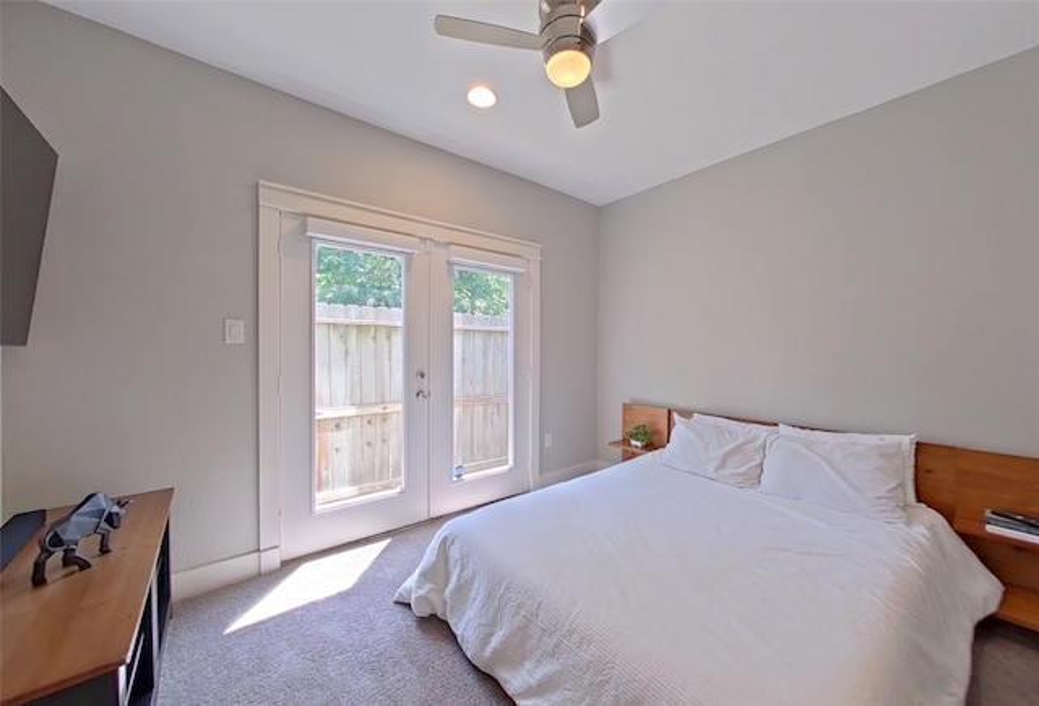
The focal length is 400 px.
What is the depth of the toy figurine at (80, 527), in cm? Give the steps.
Edges: (30, 578), (129, 500)
Real size ≈ 40.0 cm
Size in pixels = √((129 − 30)² + (578 − 500)²) = 126 px
Distance from the camera = focal length × real size ÷ size in pixels = 400 × 40.0 ÷ 126 = 127.0 cm
